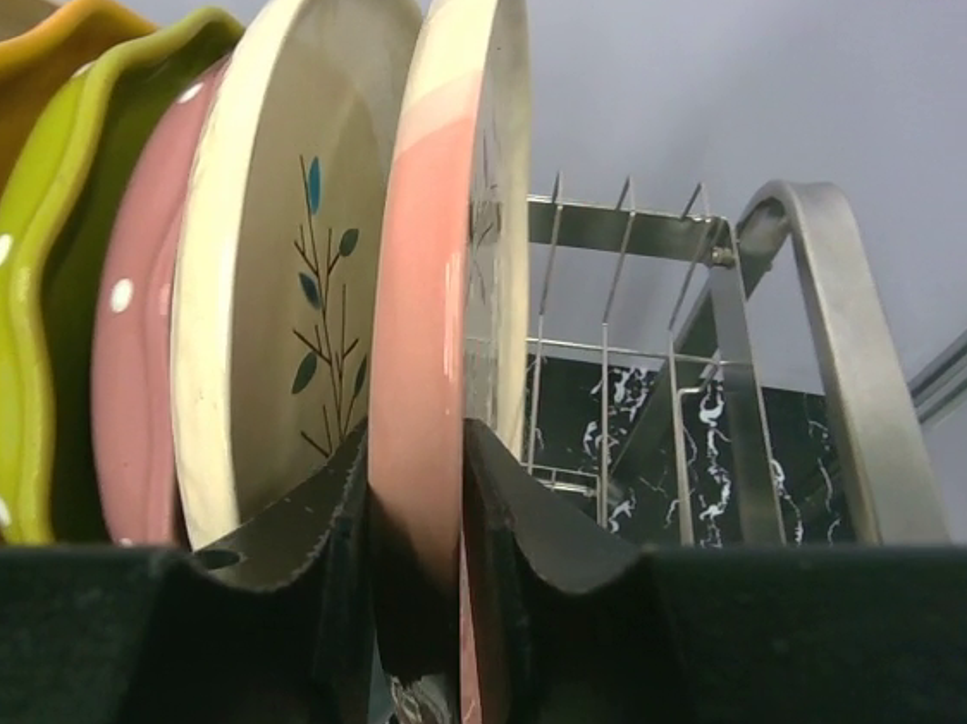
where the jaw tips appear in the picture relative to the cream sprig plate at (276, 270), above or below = below
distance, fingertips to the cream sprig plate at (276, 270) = 2 in
